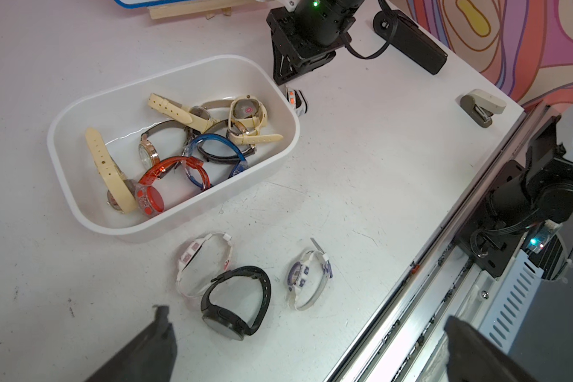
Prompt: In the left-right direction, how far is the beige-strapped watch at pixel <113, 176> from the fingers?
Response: Left 19.6 cm

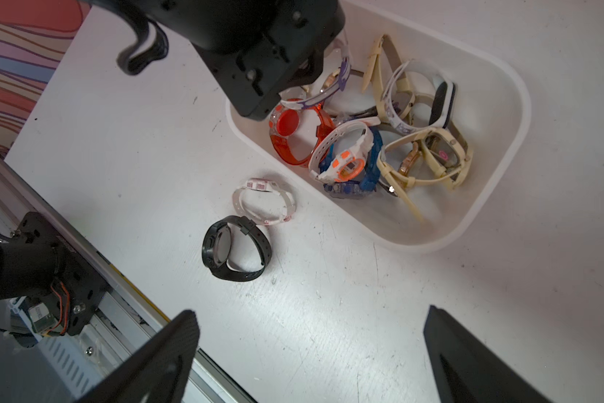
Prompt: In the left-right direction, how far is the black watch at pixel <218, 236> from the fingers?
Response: Left 10.4 cm

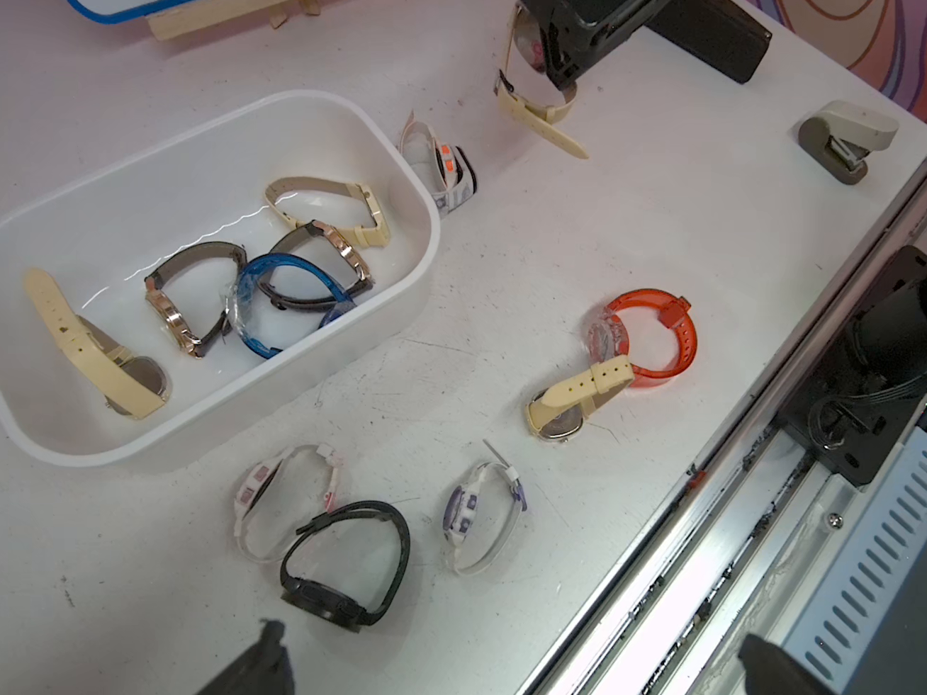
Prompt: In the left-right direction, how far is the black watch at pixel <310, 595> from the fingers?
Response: Left 9.7 cm

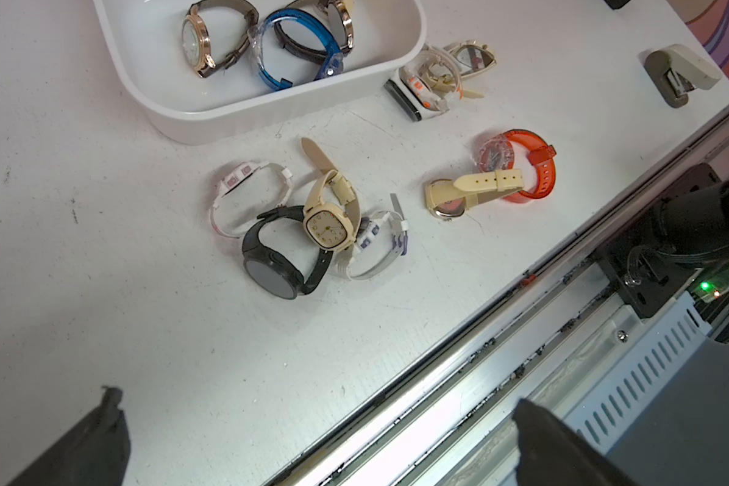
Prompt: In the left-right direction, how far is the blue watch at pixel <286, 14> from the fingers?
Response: Left 2.4 cm

